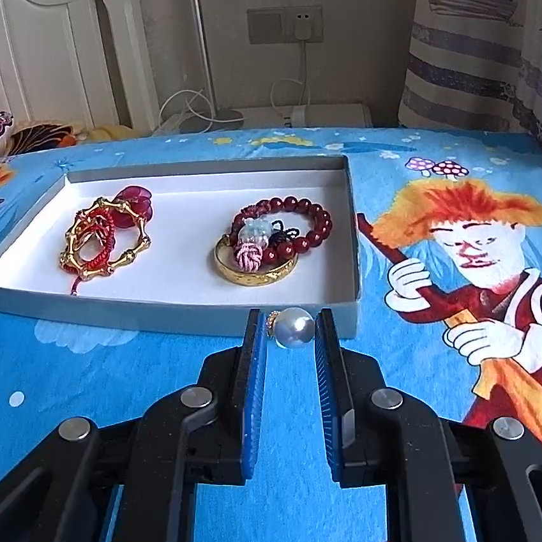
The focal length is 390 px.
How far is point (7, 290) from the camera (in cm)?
23.1
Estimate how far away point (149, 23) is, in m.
0.85
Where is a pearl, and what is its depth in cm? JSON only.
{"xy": [293, 325], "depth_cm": 12.2}
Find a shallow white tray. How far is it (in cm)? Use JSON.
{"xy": [173, 290], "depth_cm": 26.4}
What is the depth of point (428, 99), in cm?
60.0
